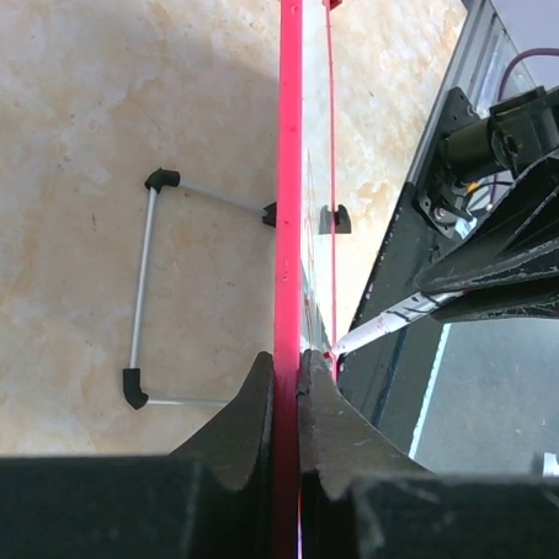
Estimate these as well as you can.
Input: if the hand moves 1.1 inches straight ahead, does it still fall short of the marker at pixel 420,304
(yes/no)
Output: yes
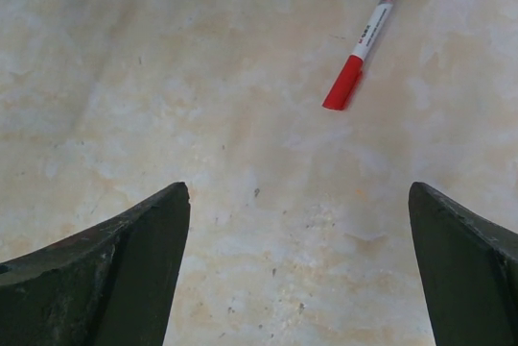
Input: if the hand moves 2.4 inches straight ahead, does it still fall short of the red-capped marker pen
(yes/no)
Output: yes
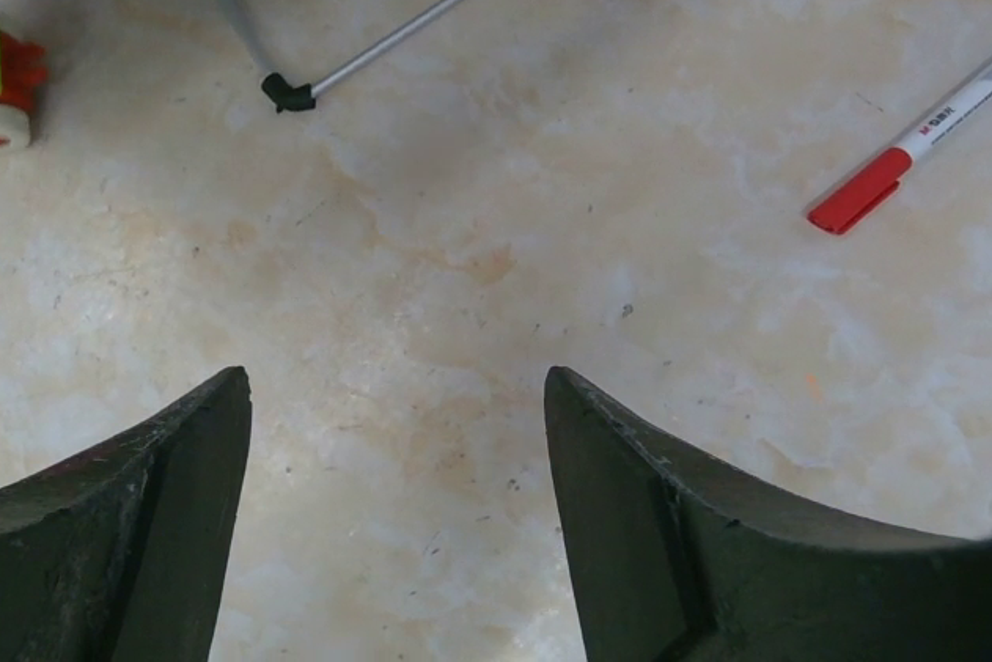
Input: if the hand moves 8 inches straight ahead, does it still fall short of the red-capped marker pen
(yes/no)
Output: no
